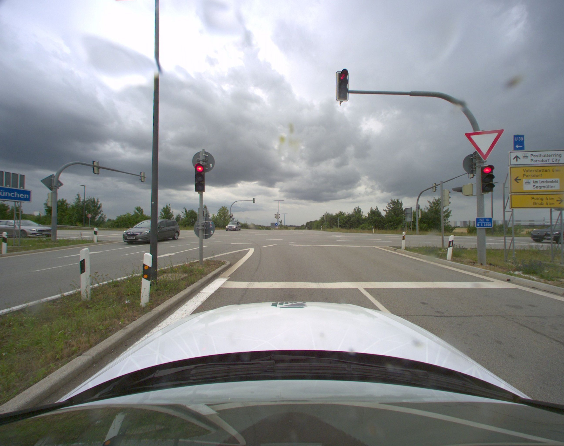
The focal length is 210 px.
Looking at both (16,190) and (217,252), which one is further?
(16,190)

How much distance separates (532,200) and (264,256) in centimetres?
1111

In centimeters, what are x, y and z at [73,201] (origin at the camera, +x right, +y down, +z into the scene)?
(-3858, -367, 3829)

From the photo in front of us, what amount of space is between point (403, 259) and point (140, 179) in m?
24.8

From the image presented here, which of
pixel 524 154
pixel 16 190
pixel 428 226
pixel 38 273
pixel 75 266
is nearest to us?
pixel 38 273

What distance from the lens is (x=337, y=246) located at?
13.2 metres

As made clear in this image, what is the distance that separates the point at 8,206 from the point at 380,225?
240ft

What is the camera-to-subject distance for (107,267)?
288 inches

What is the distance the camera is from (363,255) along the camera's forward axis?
9.60 metres

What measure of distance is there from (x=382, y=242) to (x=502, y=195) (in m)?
7.70

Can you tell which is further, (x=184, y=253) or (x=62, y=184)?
(x=62, y=184)

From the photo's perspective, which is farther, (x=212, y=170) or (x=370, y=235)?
(x=370, y=235)

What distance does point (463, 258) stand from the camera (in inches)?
330

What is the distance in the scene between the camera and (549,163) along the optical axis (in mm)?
8437

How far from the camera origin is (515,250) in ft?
39.0

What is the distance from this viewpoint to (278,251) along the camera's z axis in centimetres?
1103

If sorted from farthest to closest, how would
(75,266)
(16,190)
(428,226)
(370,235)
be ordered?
1. (428,226)
2. (370,235)
3. (16,190)
4. (75,266)

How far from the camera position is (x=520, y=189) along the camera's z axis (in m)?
8.48

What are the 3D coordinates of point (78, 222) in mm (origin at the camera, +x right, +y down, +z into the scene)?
(-37806, 163, 38402)

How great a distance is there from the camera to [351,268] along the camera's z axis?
6924mm

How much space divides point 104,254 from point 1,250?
5.18 meters

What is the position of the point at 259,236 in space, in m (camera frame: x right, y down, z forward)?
(-2.78, 1.49, 22.07)

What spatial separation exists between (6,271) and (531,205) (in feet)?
62.4
